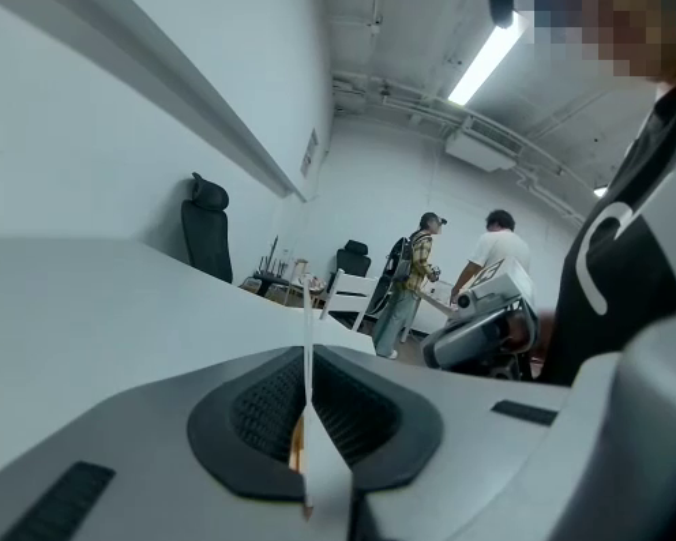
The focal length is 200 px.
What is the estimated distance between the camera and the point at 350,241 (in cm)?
284.8

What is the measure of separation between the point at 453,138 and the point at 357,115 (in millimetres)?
1420

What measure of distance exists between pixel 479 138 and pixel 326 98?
2.010m

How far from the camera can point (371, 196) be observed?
2.845 m

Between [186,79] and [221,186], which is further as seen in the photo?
[221,186]

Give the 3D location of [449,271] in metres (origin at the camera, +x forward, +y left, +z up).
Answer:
(2.991, -1.682, -0.040)

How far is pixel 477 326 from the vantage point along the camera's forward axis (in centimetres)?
17.5

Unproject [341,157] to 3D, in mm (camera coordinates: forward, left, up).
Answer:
(2767, -84, 1658)

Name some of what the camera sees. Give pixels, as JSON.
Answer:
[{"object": "card", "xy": [305, 308]}]

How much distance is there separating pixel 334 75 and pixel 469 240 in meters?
2.980

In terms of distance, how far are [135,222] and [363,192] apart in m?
2.713

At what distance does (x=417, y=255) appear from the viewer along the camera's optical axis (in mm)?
1922

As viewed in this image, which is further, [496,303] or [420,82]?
[420,82]

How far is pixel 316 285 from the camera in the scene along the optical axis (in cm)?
212.7

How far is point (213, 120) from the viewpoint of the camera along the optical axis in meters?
0.768

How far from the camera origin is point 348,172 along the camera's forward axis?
2.795m

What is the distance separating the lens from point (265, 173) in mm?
1567

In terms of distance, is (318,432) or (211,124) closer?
(318,432)
